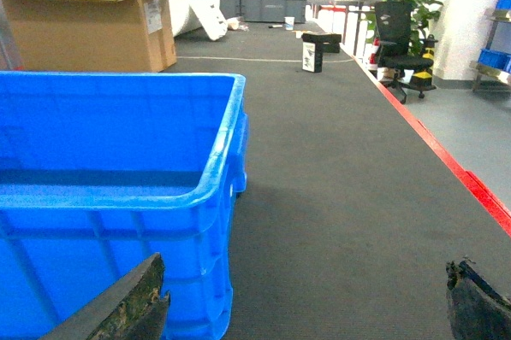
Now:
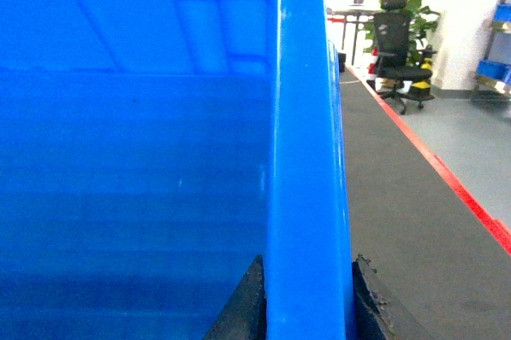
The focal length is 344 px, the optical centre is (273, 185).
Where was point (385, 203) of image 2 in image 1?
[363, 157]
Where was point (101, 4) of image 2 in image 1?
out of view
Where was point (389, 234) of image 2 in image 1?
[363, 180]
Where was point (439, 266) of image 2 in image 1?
[406, 204]
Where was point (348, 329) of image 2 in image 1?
on the gripper
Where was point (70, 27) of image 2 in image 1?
out of view
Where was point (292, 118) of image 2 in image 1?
out of view
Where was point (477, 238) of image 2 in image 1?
[446, 184]
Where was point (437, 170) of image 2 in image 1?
[418, 132]
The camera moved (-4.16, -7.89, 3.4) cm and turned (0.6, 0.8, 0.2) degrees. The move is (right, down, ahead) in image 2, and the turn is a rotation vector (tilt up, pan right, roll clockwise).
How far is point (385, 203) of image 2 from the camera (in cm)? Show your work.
Same point in image 1: (363, 157)
Lens distortion: small
With the camera's turn undone = (363, 157) rotated by (-0.6, -0.8, -0.2) degrees = (358, 160)
Parallax in y = 160 - 203 = -43 px
Pixels from centre = 160 - 185 = -25 px
Depth = (focal length × move down - pixels from centre × move ahead) / parallax = (344 × (-7.89) - (-25) × 3.4) / (-43) = (-2714.16 - (-85)) / (-43) = -2629.16 / (-43) = 61.1 cm
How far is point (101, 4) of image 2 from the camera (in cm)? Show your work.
Same point in image 1: out of view, so can't triangulate
Depth by eye ≈ 22.4 cm
